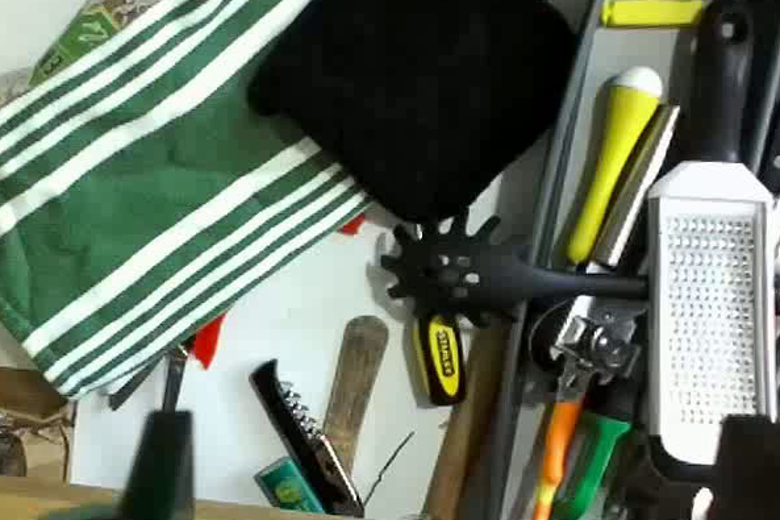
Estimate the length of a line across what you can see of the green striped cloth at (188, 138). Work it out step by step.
True size: about 15.9 cm
Opposite edges: (114, 37), (282, 265)
Apparent size = sqrt((282 - 114)^2 + (265 - 37)^2) = 283 px
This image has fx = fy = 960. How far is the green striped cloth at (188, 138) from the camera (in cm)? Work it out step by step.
Depth = focal length * true size / apparent size = 960 * 15.9 / 283 = 53.9 cm
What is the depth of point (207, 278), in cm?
56.5
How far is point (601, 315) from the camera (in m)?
0.558
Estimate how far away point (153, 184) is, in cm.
54.0
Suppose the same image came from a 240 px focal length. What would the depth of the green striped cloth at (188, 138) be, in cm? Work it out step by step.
Depth = focal length * true size / apparent size = 240 * 15.9 / 283 = 13.5 cm
